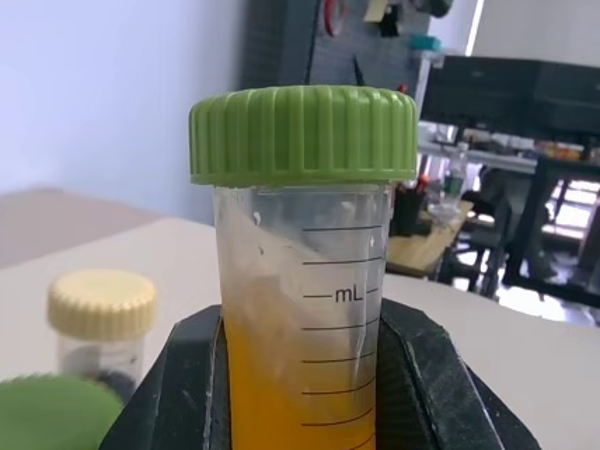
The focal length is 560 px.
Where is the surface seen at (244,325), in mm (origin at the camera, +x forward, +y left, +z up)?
(82, 8, -15)

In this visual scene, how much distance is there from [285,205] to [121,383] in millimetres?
136

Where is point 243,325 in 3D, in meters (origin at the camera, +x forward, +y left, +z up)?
(0.082, 0.008, -0.015)

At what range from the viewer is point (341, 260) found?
0.08 metres

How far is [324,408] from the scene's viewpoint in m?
0.08

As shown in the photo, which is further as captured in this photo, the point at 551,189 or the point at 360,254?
the point at 551,189

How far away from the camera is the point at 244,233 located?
8.0 cm

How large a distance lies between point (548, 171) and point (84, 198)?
1.11 meters

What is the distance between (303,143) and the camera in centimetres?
7.3

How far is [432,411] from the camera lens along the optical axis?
0.213 ft

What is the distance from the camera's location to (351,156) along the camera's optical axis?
0.07 metres

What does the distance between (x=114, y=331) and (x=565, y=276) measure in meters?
1.44

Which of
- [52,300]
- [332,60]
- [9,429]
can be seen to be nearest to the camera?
[9,429]

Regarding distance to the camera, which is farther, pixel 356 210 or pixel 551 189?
pixel 551 189

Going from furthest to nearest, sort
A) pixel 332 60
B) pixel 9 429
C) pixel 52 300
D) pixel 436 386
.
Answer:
pixel 332 60, pixel 52 300, pixel 9 429, pixel 436 386

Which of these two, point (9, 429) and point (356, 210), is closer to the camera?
point (356, 210)

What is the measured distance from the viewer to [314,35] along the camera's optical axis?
1.09 m

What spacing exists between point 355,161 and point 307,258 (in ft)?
0.05

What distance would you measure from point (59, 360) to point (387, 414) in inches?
5.20

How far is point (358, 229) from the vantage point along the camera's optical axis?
0.08 meters

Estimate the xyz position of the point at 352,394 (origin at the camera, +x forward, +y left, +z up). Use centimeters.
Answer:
(8.1, -0.8, -2.5)

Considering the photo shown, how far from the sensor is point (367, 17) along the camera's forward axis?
1.24 metres
